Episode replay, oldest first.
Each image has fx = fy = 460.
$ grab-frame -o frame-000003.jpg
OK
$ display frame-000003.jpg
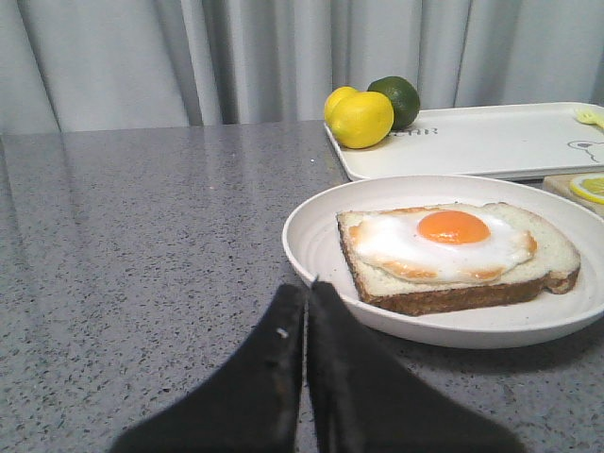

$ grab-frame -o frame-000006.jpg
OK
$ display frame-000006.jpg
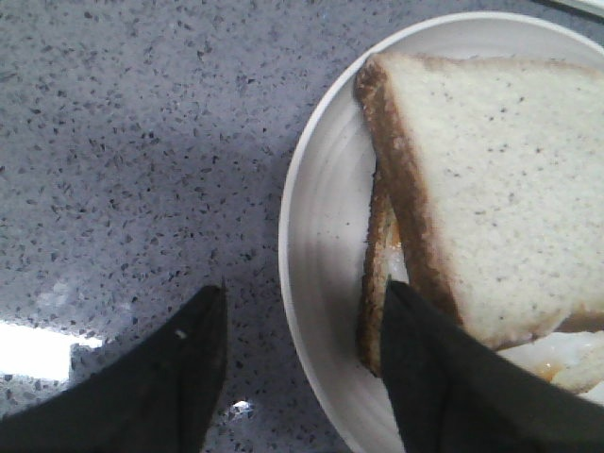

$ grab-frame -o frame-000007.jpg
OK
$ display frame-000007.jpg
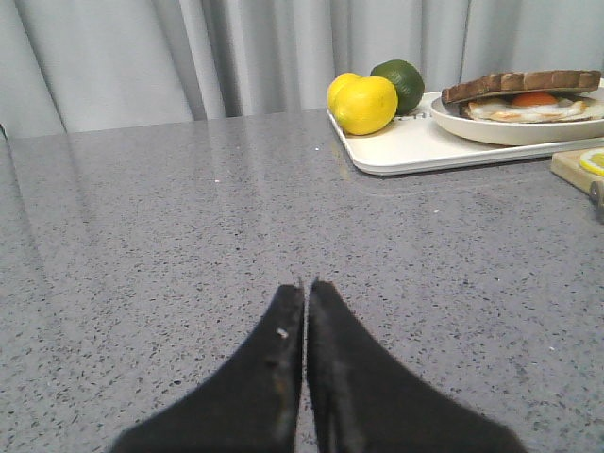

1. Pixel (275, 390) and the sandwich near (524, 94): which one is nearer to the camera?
pixel (275, 390)
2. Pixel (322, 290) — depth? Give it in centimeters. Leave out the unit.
11.0
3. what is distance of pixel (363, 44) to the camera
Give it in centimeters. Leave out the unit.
69.9
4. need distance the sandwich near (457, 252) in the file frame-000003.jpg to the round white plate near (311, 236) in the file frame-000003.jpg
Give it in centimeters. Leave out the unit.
9.9
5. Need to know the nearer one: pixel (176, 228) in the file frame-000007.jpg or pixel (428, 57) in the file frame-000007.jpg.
pixel (176, 228) in the file frame-000007.jpg
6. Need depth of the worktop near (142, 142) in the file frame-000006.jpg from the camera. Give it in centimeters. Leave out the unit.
17.9
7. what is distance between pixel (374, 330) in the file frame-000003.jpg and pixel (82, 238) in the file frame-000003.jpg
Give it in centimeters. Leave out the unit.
24.4
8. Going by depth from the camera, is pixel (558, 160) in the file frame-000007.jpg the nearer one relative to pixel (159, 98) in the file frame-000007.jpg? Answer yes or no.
yes
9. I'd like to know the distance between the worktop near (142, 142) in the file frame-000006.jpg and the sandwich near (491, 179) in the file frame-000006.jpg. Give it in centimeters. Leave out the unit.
12.8
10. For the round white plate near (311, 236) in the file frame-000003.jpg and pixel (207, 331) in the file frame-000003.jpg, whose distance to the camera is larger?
round white plate near (311, 236) in the file frame-000003.jpg
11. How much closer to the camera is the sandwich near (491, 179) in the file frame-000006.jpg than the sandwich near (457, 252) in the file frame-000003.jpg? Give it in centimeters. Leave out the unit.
10.9
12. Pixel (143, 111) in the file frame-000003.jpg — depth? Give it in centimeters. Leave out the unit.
67.9
